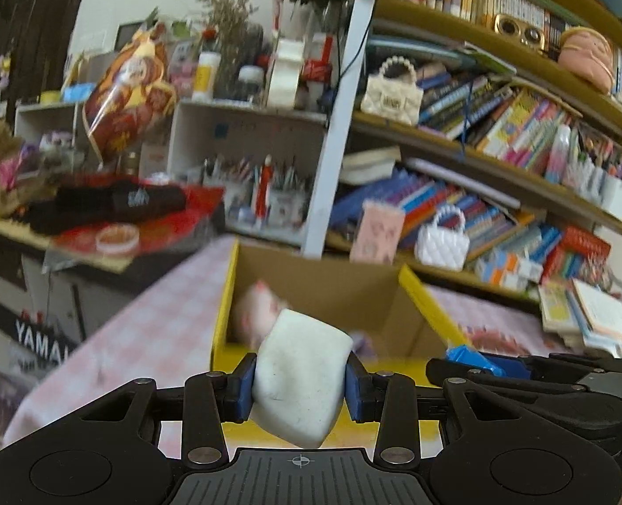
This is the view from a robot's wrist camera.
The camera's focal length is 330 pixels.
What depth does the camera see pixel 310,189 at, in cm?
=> From where the picture was taken, pixel 310,189 is about 89 centimeters away.
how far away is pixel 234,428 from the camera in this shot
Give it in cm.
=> From where the picture was taken, pixel 234,428 is about 25 centimeters away.
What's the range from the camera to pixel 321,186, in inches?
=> Looking through the camera, pixel 321,186 is about 27 inches away.
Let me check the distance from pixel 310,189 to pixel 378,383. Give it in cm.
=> The distance from pixel 310,189 to pixel 378,383 is 82 centimeters.
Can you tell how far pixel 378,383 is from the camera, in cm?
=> The camera sees pixel 378,383 at a depth of 10 centimeters.
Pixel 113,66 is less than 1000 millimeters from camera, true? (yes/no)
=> Yes.
